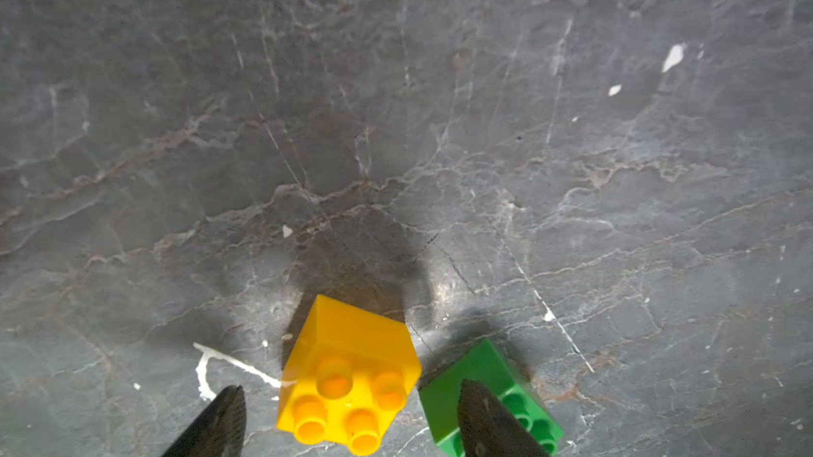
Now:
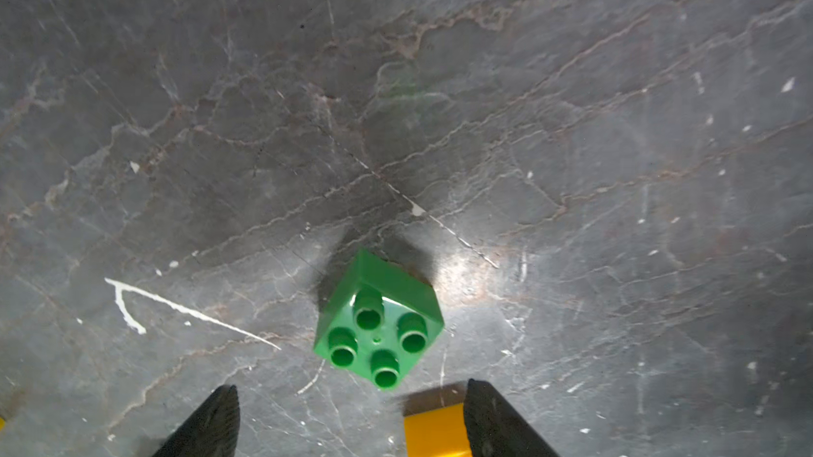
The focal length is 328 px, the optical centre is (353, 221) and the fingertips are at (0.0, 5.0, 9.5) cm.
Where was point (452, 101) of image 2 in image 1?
[615, 231]
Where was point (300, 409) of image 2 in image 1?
out of view
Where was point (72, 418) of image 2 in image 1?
out of view
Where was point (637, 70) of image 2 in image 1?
[749, 235]
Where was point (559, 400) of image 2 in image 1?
out of view
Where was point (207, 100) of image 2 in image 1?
[397, 182]
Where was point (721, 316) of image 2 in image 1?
[729, 423]
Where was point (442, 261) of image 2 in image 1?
[552, 362]
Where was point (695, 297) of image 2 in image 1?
[719, 408]
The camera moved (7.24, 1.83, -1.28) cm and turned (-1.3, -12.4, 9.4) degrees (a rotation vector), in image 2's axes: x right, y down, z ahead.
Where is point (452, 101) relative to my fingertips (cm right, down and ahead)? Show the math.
Match in image 1: (615, 231)
Lens distortion: small
Corrected for the turn = (615, 231) rotated by (1.3, 12.4, -9.4) degrees = (755, 165)
Parallax in x = 755 - 452 = 303 px
Pixels from centre = 755 - 353 = 402 px
Depth = (focal length * move right - pixels from centre * move ahead) / parallax = (328 * 7.24 - 402 * (-1.28)) / 303 = (2374.72 - (-514.56)) / 303 = 2889.28 / 303 = 9.5 cm
Right of the camera: about 2.9 cm
Down from the camera: about -3.2 cm
Offset = (right, down, depth) - fingertips = (2.9, -3.2, 9.5) - (0.0, 5.0, 9.5) = (2.9, -8.2, 0.0) cm
Between the fingers? no
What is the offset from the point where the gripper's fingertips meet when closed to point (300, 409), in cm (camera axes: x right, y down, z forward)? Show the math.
Match in image 1: out of view, so can't triangulate
Estimated depth: about 14.5 cm
Right of the camera: about -2.3 cm
Down from the camera: about 7.8 cm
Offset = (right, down, depth) - fingertips = (-2.3, 7.8, 14.5) - (0.0, 5.0, 9.5) = (-2.3, 2.8, 5.0) cm
Between the fingers? no
